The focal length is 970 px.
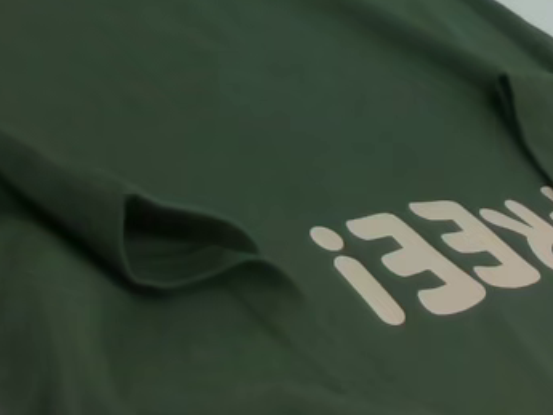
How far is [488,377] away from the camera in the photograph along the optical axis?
33.4cm

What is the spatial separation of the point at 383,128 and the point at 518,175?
0.068 metres

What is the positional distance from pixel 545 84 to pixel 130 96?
234 millimetres

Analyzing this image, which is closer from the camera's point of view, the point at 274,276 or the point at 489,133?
the point at 274,276

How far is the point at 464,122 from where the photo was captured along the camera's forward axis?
0.498 m

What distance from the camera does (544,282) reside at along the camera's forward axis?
0.400m

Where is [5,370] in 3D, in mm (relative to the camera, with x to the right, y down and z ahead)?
(-68, 42, 243)

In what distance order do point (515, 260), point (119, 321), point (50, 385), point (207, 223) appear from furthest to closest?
point (515, 260), point (207, 223), point (119, 321), point (50, 385)

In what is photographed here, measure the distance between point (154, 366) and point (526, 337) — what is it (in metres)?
0.156

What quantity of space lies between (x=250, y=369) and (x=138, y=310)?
38 millimetres

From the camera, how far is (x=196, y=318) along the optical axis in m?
0.290

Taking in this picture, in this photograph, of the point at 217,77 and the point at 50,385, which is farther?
the point at 217,77

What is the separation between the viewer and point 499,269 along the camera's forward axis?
1.294 ft

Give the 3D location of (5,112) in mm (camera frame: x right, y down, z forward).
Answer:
(-99, -35, 351)

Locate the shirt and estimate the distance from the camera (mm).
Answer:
[154, 50], 439 mm

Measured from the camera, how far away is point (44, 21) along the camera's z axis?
1.379 feet

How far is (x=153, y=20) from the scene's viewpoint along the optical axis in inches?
18.25

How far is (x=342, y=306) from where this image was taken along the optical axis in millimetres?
334
